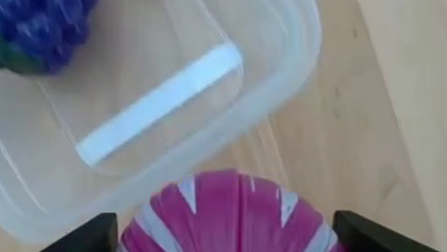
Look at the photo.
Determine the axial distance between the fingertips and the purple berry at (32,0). Around 2.6 in.
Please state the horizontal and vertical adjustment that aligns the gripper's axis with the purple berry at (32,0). Left 2.6 in, up 2.2 in.
